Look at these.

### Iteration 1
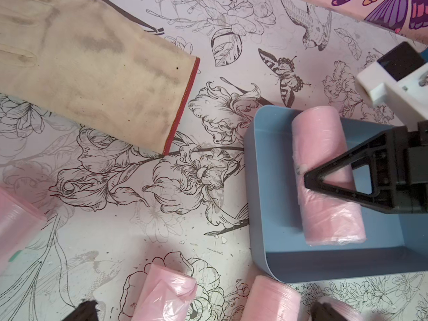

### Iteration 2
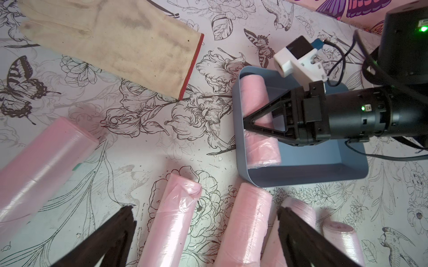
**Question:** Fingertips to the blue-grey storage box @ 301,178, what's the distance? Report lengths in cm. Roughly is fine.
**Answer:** 24 cm

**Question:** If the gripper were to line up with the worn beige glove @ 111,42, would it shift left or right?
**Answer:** Left

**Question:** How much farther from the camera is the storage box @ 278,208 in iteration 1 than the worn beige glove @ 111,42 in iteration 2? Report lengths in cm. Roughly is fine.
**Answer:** 6 cm

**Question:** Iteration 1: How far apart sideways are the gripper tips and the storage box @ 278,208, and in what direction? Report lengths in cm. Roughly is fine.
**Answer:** Right by 9 cm

